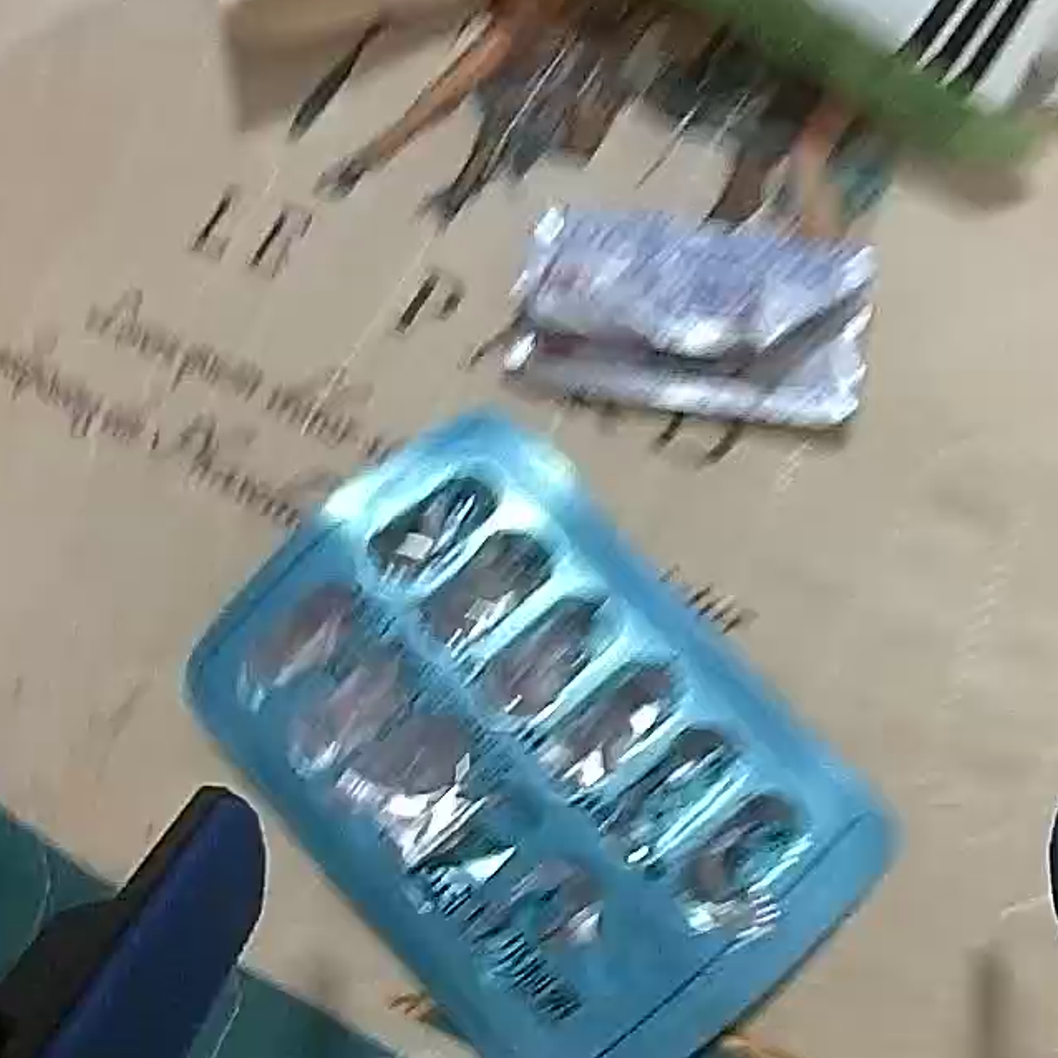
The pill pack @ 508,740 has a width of 67 millimetres.
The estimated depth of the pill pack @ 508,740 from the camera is 143 millimetres.
